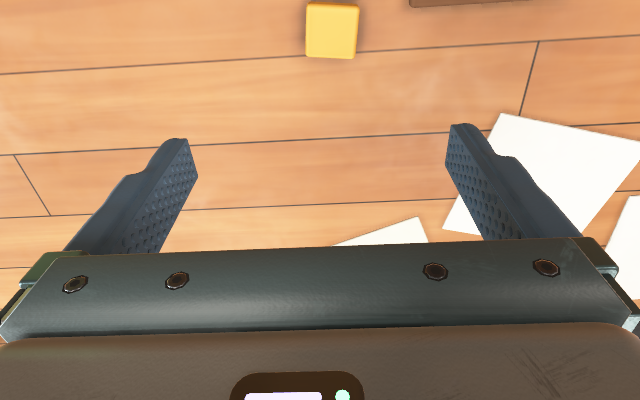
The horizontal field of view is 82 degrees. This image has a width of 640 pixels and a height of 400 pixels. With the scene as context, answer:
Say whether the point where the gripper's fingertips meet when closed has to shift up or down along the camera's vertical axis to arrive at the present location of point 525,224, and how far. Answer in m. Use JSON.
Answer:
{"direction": "down", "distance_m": 0.028}

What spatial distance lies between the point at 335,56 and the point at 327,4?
4.8 centimetres

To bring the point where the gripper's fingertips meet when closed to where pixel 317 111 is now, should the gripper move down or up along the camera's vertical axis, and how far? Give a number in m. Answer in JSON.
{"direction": "up", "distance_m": 0.083}

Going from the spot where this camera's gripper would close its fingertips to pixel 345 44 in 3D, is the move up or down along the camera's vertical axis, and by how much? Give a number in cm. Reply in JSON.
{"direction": "up", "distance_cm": 13.6}

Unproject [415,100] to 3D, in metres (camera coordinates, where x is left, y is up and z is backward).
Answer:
(-0.110, 0.115, -0.428)

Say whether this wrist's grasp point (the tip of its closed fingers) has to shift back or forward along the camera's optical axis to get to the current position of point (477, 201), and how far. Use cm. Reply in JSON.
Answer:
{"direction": "back", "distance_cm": 3.4}

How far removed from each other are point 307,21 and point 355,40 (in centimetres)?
5.1

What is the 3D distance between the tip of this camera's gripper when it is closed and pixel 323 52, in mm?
253

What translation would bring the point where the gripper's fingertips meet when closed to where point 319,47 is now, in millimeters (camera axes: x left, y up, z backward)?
(0, 134, -214)

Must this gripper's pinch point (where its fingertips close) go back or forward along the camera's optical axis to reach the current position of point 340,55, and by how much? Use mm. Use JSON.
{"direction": "forward", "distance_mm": 219}

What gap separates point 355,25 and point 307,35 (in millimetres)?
48

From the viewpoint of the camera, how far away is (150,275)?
0.07m

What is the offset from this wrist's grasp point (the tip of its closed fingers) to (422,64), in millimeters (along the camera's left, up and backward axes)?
(-113, 127, -242)

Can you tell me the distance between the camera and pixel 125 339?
2.48 inches

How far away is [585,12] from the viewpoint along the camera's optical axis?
0.37m

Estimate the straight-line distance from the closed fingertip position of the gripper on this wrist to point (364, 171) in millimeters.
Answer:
328

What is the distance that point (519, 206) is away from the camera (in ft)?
0.35

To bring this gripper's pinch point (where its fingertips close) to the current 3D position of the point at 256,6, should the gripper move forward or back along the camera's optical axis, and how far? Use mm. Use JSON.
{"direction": "forward", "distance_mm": 211}

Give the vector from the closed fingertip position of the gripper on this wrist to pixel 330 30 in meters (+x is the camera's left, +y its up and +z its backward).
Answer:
(-0.011, 0.147, -0.205)

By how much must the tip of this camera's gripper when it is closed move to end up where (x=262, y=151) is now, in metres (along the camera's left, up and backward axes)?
(0.072, 0.040, -0.306)
